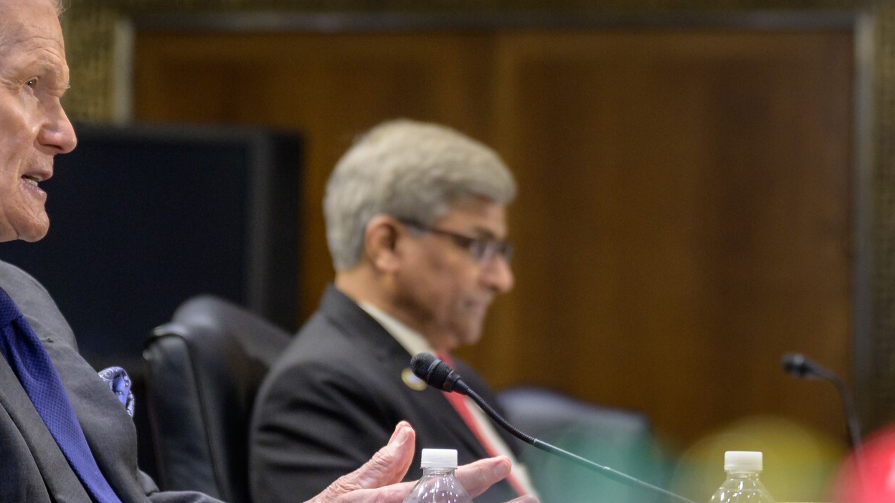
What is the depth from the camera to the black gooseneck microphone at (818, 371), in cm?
446.9
